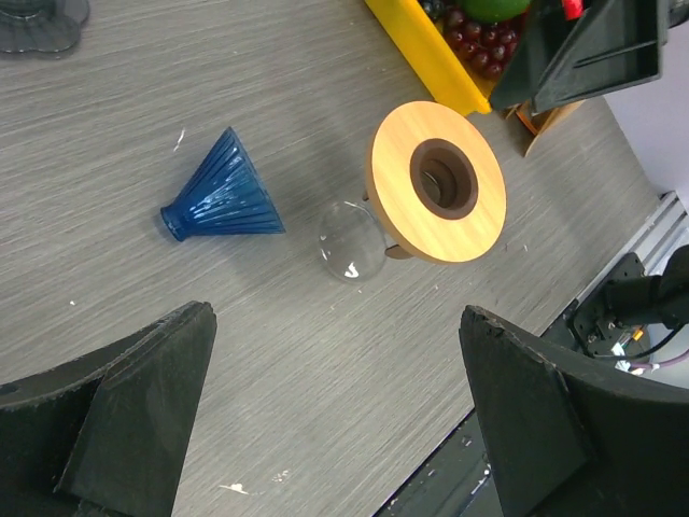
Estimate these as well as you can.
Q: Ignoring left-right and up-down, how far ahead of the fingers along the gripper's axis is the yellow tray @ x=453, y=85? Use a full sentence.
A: To be level with the yellow tray @ x=453, y=85, the gripper must still advance 38 centimeters.
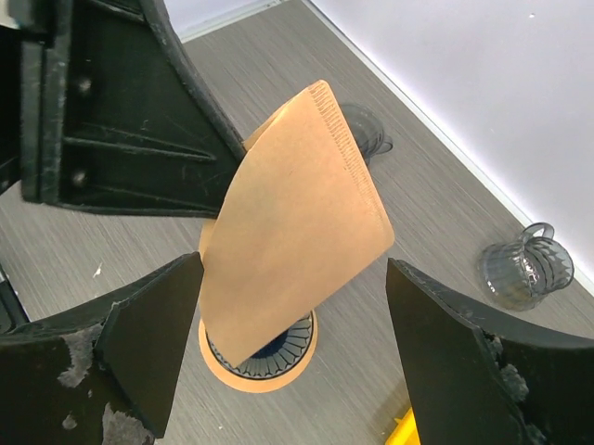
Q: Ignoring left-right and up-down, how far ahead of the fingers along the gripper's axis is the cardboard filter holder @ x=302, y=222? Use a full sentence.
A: To be level with the cardboard filter holder @ x=302, y=222, the gripper must still advance 2 centimeters.
